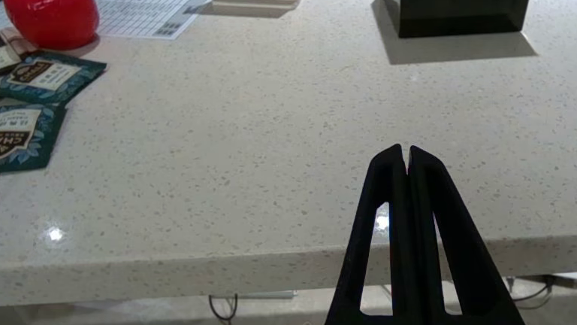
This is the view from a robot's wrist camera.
Of pixel <227, 125> and pixel <555, 234>, which has the smaller depth?
Answer:
pixel <555, 234>
Depth-wise, pixel <338, 10> or pixel <271, 121>: which comes first?
Answer:
pixel <271, 121>
Answer this for the image: pixel <371, 100> closer to the camera than pixel <67, 314>? True or false?
Answer:
true
Work out how far pixel <107, 93> is from the camera's viewpoint.
Answer:
about 45.3 cm
How far would I have to move to get from pixel <371, 100> to pixel <555, 234> in a straight line?
Answer:
about 19.1 cm
How far are pixel <227, 125> and pixel <338, 10> from each other?
Answer:
about 24.4 cm
Estimate, in the real 3D scene, the distance from pixel <107, 93> to pixel <67, 314>.
Answer:
about 110.7 cm
